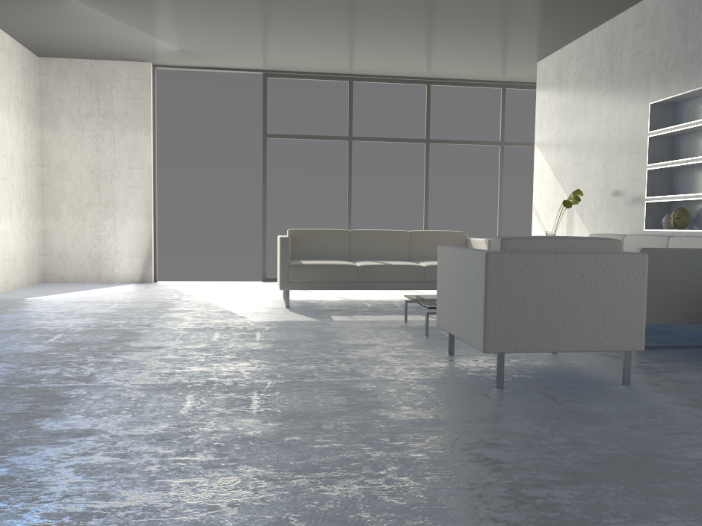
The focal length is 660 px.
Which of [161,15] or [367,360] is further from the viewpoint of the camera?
[161,15]

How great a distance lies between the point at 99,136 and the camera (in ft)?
24.7

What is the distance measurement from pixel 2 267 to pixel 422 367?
4.84m

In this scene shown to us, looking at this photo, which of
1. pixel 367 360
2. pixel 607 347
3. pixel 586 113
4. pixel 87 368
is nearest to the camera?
pixel 607 347

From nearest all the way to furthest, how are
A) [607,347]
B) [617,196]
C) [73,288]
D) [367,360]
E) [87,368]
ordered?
[607,347] < [87,368] < [367,360] < [617,196] < [73,288]

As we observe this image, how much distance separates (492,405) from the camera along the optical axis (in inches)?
102

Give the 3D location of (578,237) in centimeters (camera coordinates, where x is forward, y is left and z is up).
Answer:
(294, -101, 11)

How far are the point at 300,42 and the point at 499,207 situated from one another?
3.27 meters

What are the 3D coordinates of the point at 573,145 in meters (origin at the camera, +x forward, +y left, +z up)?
(6.38, -2.14, 1.14)

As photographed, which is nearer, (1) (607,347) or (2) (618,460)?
(2) (618,460)

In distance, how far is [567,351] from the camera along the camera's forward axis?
9.46 ft

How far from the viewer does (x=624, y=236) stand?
16.5ft

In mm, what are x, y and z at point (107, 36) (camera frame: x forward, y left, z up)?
(6509, 2369, 2206)

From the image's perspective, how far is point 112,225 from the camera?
7589mm

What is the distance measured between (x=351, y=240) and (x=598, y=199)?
7.36 ft

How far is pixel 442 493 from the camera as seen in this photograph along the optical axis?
1727mm

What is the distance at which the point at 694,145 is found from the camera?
4905 mm

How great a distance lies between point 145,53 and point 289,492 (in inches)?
254

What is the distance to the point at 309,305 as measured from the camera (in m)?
5.75

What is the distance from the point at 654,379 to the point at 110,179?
6283 millimetres

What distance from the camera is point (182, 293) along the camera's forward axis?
6598 mm

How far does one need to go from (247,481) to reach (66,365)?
1803mm

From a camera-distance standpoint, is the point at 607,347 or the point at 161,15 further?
the point at 161,15
